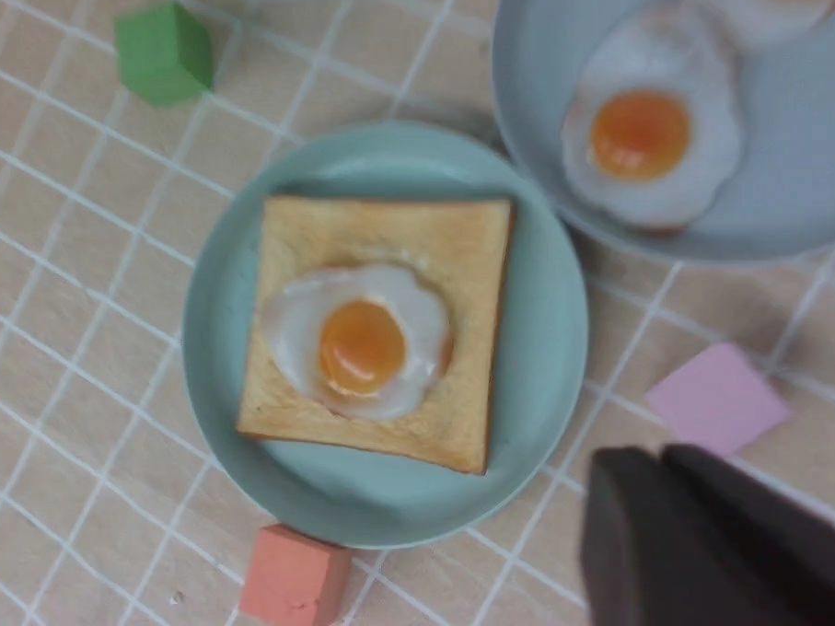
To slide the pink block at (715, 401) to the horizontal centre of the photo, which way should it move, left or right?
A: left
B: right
A

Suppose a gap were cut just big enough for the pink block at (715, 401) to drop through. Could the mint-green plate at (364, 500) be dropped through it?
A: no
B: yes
A

